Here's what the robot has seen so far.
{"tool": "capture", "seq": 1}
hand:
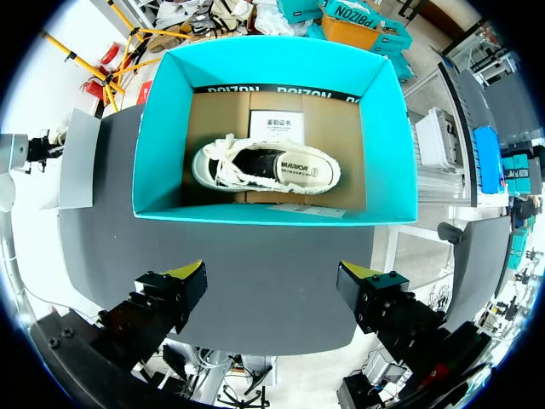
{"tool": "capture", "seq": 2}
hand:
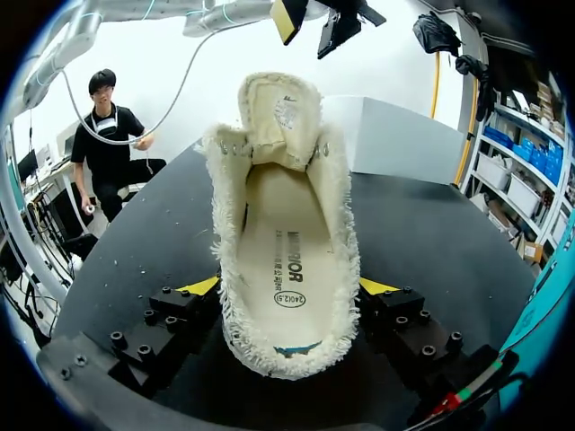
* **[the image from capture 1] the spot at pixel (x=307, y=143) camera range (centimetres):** 34.7
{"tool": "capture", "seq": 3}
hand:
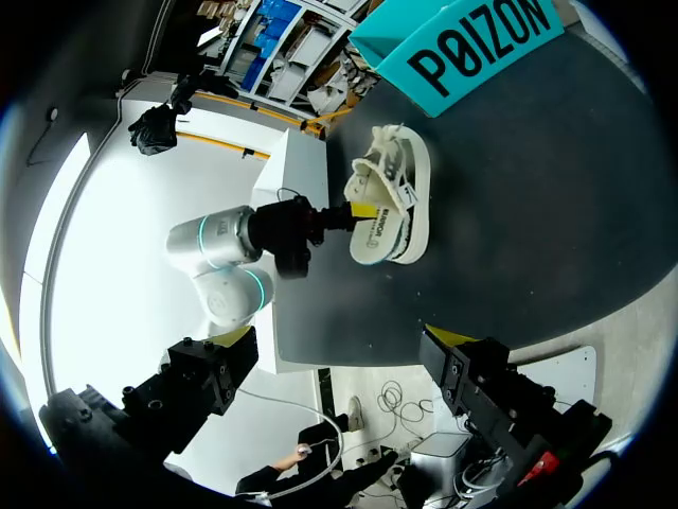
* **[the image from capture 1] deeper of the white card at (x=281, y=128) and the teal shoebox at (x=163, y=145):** white card
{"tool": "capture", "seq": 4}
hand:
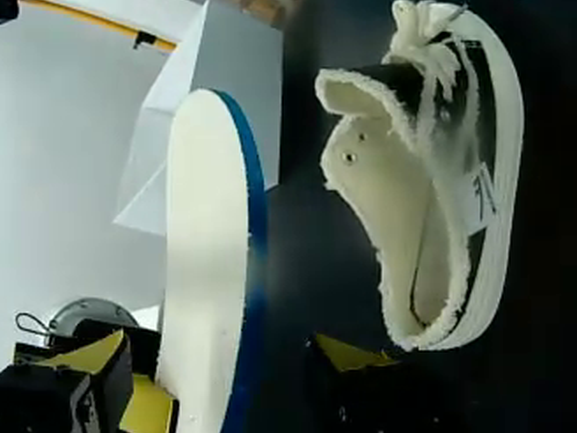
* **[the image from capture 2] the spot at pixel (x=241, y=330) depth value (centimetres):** 6.4
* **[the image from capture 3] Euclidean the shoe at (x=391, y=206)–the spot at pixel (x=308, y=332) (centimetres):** 43.7
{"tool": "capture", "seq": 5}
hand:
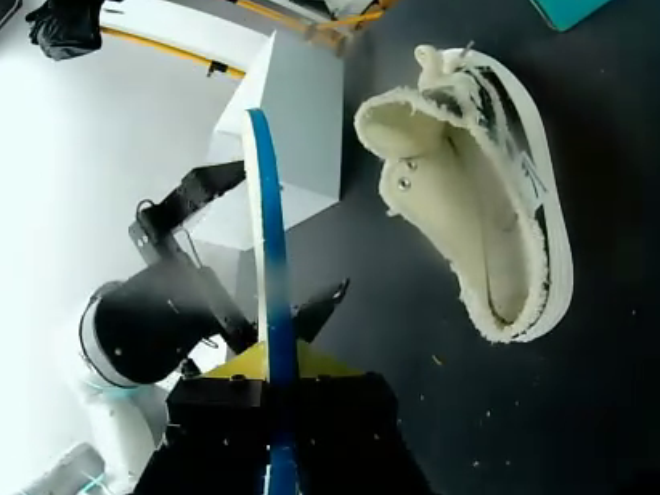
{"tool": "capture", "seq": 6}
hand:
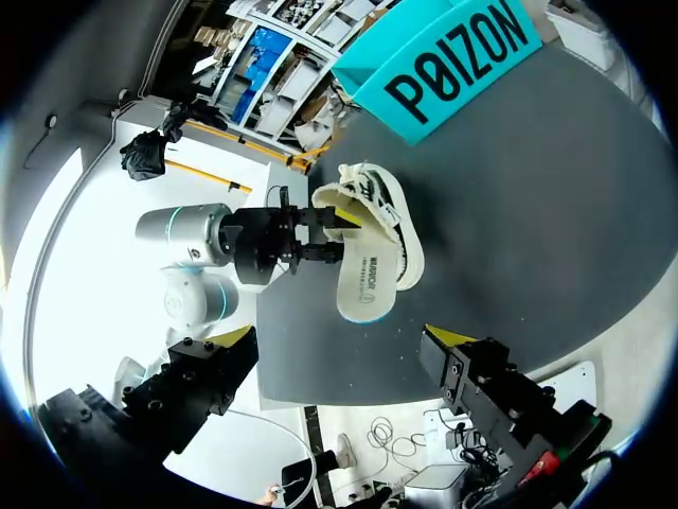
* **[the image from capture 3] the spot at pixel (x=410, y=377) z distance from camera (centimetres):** 109.5
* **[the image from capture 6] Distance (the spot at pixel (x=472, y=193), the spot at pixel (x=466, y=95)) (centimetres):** 18.9
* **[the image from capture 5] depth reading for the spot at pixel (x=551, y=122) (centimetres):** 21.9
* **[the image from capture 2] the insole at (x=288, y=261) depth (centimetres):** 11.5
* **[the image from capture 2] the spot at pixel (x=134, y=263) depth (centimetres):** 12.8
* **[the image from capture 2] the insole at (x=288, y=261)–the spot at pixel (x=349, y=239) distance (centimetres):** 4.2
